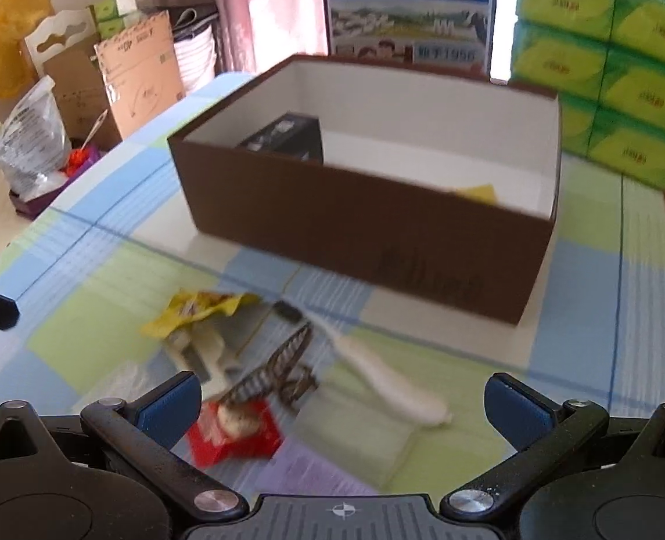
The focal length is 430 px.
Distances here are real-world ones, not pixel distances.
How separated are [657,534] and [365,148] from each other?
1.784 feet

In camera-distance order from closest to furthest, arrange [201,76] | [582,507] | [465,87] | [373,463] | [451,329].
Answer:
[582,507], [373,463], [451,329], [465,87], [201,76]

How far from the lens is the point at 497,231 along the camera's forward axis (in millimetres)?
283

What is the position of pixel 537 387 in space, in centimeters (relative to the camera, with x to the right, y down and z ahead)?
(15.8, 9.1, 30.0)

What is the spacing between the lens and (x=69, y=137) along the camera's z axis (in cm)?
121.0

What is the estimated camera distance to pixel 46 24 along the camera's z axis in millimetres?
1108

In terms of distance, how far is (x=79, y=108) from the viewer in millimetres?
1128

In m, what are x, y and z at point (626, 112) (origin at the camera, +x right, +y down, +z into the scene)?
(0.367, -0.198, 0.426)

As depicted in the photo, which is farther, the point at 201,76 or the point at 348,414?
the point at 201,76

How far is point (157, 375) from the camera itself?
337 mm

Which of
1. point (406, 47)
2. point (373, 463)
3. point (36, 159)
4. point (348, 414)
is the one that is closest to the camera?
point (373, 463)

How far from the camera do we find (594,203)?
443mm

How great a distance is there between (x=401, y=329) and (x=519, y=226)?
5.21 inches

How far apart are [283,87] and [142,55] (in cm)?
97.6

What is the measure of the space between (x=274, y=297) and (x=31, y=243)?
1.215 ft

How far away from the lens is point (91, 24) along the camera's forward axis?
126.7 cm

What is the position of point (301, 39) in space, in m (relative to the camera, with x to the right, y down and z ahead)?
(-0.126, -0.894, 1.513)

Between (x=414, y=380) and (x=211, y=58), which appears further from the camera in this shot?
(x=211, y=58)

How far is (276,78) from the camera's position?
0.501 meters

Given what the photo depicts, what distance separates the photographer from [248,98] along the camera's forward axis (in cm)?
46.6

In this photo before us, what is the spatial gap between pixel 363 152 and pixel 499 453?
1.295ft

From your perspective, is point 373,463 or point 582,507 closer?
point 582,507

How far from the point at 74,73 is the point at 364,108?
3.431 ft
